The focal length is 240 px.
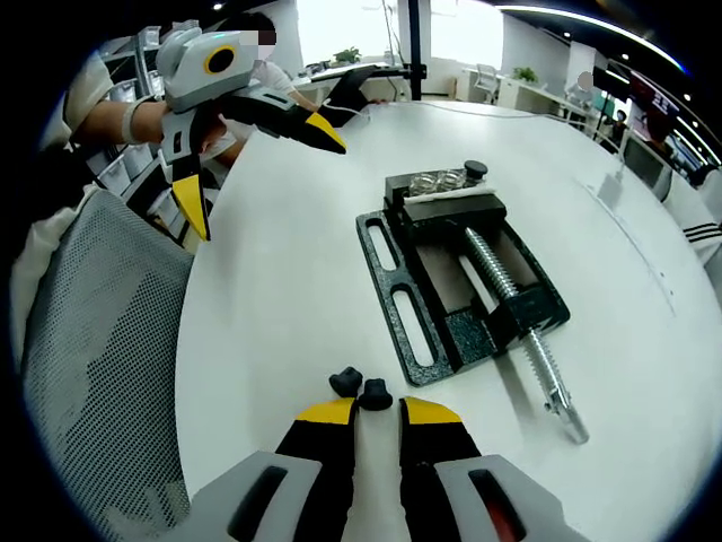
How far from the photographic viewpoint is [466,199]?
159 millimetres

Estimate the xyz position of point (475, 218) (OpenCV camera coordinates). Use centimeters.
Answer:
(7.3, -4.8, 15.5)

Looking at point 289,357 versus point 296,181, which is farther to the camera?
point 296,181

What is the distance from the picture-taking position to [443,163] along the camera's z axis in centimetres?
28.0

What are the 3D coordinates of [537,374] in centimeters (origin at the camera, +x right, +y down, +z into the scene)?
(8.8, 4.7, 10.0)

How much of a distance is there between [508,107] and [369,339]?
3.895 meters

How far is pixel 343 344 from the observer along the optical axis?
0.151 metres

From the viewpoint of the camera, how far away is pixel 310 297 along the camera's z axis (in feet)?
0.567

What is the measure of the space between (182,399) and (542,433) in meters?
0.260

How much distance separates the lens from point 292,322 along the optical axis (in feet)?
0.531

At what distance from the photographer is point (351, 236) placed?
206 millimetres

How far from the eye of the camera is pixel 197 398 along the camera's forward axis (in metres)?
0.128

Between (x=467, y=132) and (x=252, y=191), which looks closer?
(x=252, y=191)

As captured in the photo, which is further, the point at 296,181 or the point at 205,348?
the point at 296,181

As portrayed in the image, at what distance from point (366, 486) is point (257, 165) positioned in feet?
1.403

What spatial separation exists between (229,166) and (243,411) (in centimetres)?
78.4

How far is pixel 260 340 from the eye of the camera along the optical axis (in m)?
0.155

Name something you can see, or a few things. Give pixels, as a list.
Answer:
- mesh chair (85,374)
